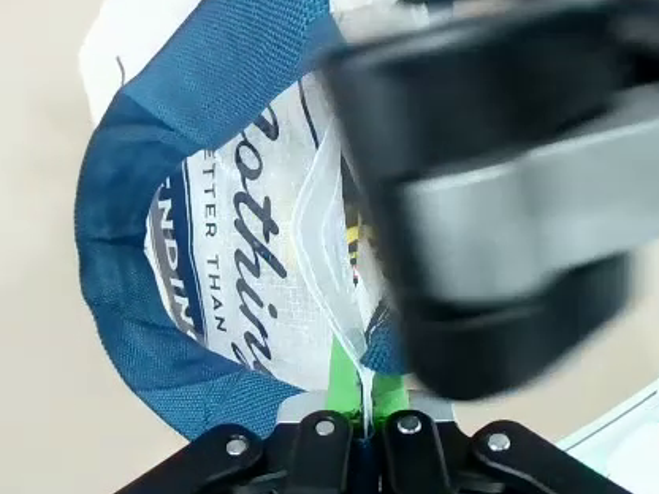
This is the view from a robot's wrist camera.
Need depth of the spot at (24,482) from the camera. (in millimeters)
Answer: Roughly 350 mm.
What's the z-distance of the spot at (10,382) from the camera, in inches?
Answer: I'd estimate 13.6 in.
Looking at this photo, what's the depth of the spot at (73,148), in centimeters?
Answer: That's 35.3 cm.
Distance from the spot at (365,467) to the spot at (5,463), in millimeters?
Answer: Roughly 352 mm in a straight line.
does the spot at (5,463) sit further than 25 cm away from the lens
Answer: yep
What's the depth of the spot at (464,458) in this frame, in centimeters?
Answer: Close to 10.4 cm.
